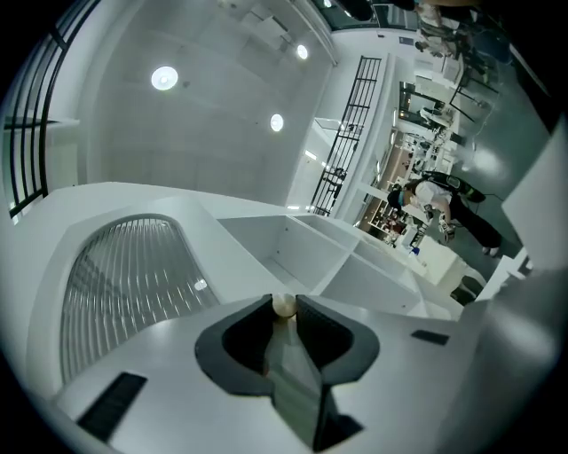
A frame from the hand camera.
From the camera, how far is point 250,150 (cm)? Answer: Estimated at 430.0 centimetres.
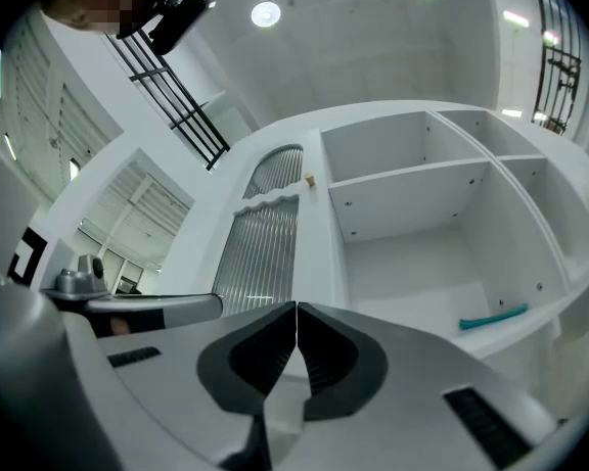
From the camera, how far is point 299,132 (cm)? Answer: Estimated at 129.7 centimetres.
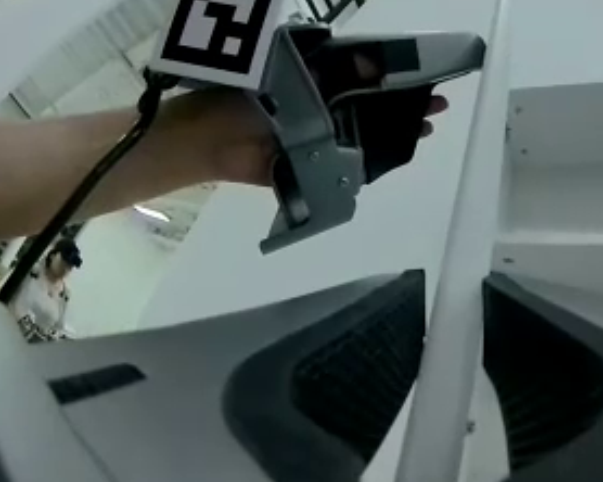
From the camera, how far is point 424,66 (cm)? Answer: Estimated at 16.0 centimetres.
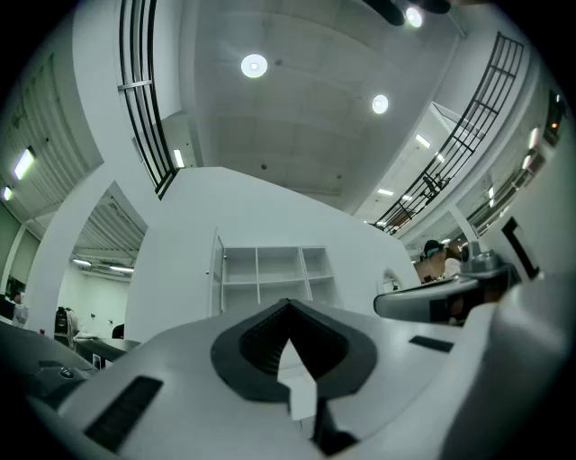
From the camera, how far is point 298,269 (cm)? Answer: Estimated at 128.1 centimetres.
